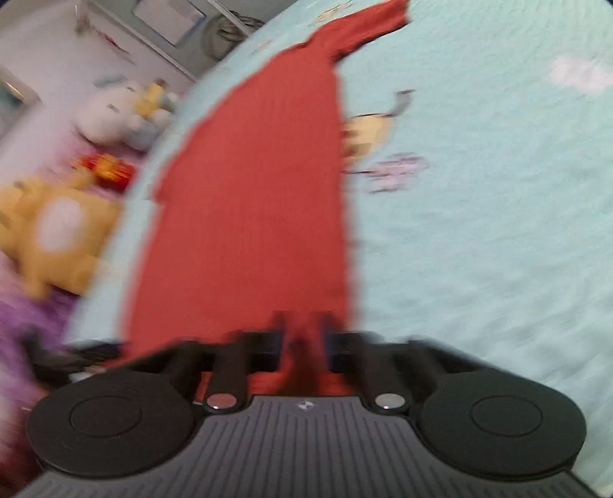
Which is nearest the camera out of the bed at (478, 229) and point (174, 370)?
Answer:
point (174, 370)
If you measured straight from point (105, 49) to the bed at (478, 229) with a ruler, what would you get?
Answer:
2877mm
Which one is more in the foreground, point (446, 168) or point (105, 49)?
Answer:
point (446, 168)
